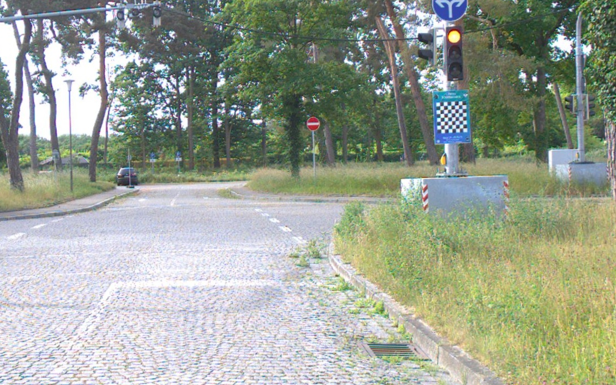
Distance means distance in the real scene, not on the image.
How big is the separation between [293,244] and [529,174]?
20.0 m

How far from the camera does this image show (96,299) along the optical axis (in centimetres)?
1025

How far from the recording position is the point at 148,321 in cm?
883

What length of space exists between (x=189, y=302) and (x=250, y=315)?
1179 millimetres

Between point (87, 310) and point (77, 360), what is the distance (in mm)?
2590

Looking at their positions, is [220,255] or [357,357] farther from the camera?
[220,255]

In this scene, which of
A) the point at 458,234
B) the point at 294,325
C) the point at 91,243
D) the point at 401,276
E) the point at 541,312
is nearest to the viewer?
the point at 541,312

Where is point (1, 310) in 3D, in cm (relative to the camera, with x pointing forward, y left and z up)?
(980, 338, -124)

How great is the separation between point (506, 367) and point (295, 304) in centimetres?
378

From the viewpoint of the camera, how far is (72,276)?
41.4 feet

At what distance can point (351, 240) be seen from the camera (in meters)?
13.8

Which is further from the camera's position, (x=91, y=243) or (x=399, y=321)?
(x=91, y=243)

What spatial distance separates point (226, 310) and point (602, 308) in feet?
12.9

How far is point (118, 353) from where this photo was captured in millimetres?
7142

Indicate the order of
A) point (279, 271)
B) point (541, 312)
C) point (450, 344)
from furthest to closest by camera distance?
point (279, 271) > point (450, 344) > point (541, 312)

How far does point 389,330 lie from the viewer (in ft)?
28.9

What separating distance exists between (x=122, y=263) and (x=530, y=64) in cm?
3377

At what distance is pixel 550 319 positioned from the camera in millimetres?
6999

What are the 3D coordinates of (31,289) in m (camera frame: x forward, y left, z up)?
(11.29, 3.51, -1.18)

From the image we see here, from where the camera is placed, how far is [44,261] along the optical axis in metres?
15.0

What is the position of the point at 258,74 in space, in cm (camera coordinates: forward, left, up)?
(4530, 245, 565)

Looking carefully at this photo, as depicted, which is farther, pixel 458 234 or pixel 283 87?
pixel 283 87

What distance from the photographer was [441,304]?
8876 mm
